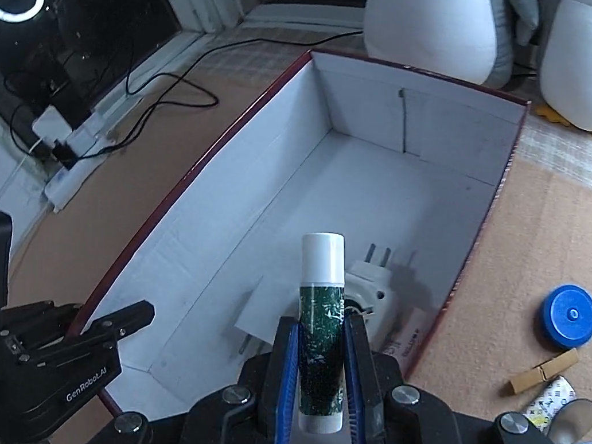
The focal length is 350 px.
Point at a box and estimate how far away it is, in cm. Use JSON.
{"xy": [390, 157], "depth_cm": 33.3}
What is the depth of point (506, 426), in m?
0.061
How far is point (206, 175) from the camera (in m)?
0.245
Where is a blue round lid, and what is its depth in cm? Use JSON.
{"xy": [568, 310], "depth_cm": 21.5}
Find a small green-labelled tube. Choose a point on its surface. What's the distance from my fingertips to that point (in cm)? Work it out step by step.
Where the fingertips would meet: at (323, 333), depth ≈ 12.9 cm
Small green-labelled tube: at (323, 250), depth ≈ 12.3 cm
Forward = object depth - fingertip depth = 12.3 - 12.9 = -0.6 cm
Right of the fingertips ≈ 0.0 cm
Down from the fingertips ≈ -3.1 cm
Total distance = √(forward² + right² + down²) = √((-0.6)² + 0.0² + (-3.1)²) = 3.2 cm
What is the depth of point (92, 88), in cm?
47.2
